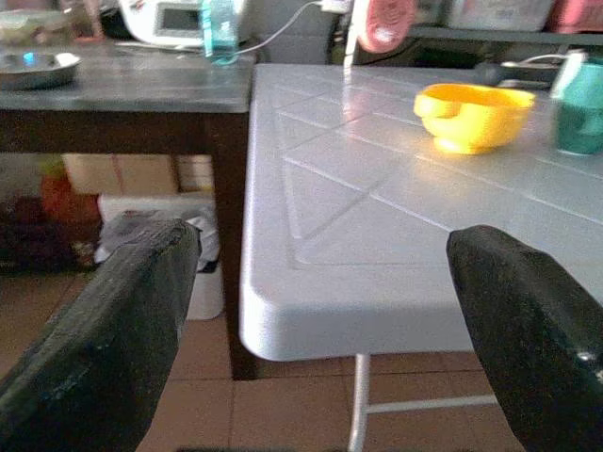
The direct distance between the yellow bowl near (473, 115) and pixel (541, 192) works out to 92 mm.
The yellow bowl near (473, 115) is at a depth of 335 mm.
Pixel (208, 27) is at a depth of 740 mm.
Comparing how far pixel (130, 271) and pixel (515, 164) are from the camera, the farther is pixel (515, 164).
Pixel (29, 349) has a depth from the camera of 57 mm.
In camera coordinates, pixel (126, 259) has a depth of 75 mm.
